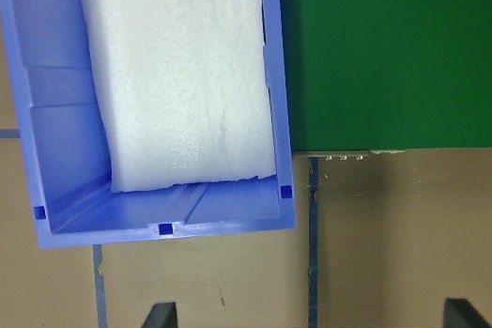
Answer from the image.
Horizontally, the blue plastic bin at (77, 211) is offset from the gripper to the left.
